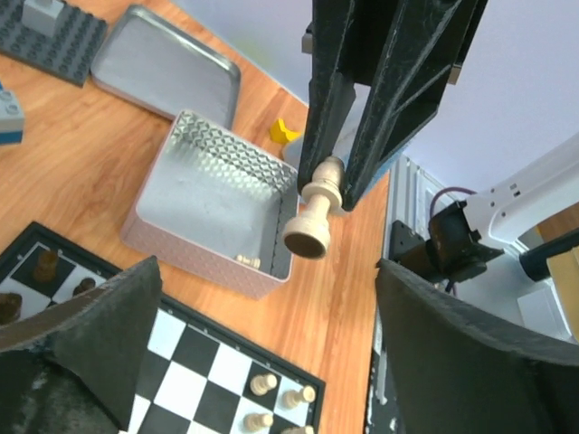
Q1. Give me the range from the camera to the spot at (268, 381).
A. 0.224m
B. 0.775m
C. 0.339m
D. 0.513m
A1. C

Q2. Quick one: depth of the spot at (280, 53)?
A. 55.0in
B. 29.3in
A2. B

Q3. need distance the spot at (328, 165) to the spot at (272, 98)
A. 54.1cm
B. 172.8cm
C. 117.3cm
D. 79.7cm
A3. A

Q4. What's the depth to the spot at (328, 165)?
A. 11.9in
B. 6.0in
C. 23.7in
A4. B

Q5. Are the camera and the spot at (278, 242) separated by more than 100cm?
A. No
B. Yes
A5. A

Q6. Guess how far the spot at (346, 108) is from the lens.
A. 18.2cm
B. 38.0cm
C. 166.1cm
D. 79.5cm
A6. A

